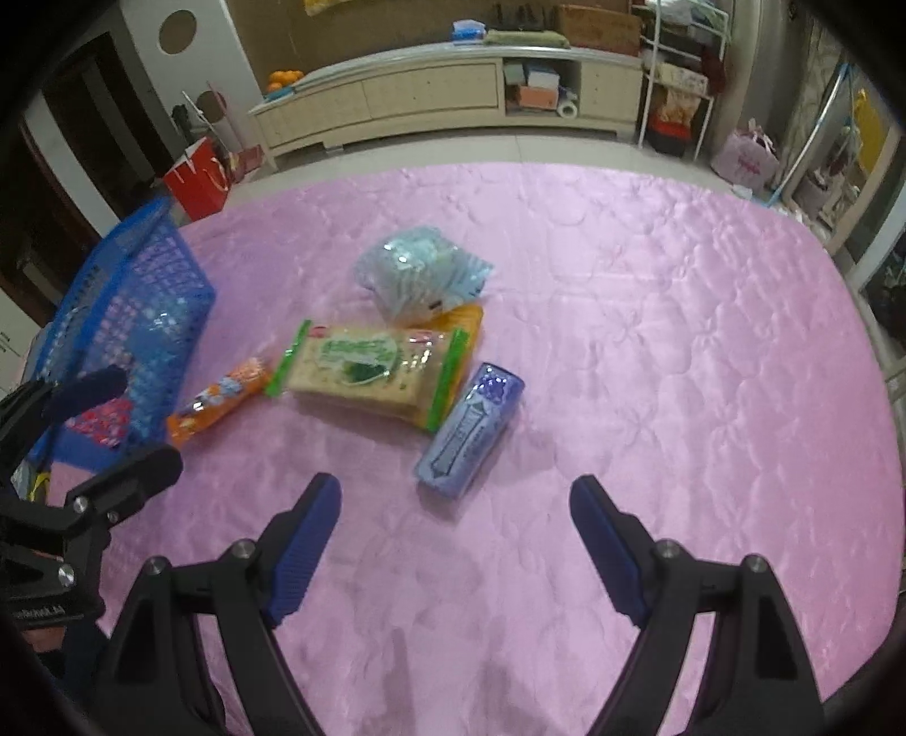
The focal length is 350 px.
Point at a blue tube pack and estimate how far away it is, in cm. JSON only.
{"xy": [470, 433], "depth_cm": 18.3}
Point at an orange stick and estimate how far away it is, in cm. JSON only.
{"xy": [221, 399], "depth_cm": 21.0}
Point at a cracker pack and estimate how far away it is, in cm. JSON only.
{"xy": [368, 368], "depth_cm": 20.4}
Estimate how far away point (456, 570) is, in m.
0.169
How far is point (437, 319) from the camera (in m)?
0.231
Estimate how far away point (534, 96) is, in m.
1.007
